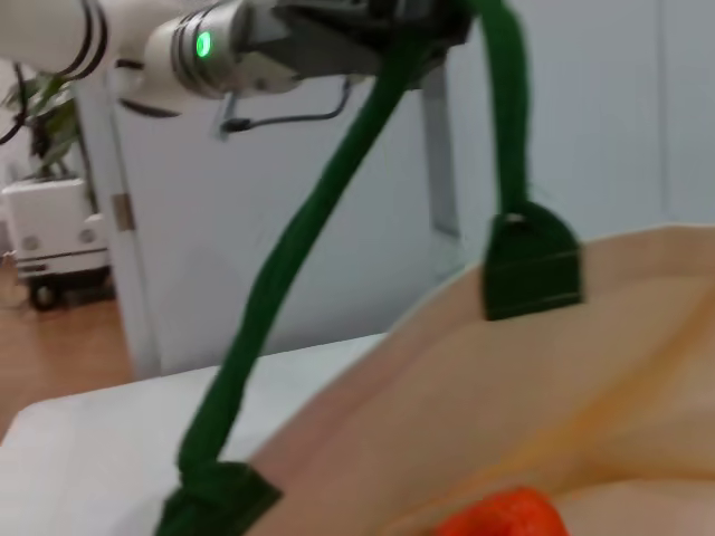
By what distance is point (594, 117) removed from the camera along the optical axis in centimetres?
69.4

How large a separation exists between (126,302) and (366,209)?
0.925 feet

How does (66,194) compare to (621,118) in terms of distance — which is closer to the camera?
(621,118)

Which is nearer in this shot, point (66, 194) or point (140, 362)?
point (140, 362)

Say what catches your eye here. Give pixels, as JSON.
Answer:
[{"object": "white handbag", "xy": [581, 369]}, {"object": "orange", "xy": [503, 516]}]

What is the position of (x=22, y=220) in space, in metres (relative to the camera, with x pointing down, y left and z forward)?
(-0.177, 1.231, 2.458)

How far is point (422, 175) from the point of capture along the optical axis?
30.76 inches

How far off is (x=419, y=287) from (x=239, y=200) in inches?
9.40

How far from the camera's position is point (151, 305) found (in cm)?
73.7

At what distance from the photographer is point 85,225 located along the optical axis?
251.5cm

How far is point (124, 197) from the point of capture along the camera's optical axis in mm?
700

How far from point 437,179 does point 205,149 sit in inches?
10.39

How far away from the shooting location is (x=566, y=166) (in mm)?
725

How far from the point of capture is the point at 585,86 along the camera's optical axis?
689 millimetres

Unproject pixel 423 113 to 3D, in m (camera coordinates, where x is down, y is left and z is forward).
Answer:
(-0.176, -0.066, 0.764)

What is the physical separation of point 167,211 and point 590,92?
45.1 cm

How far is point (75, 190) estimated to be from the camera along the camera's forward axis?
8.135ft
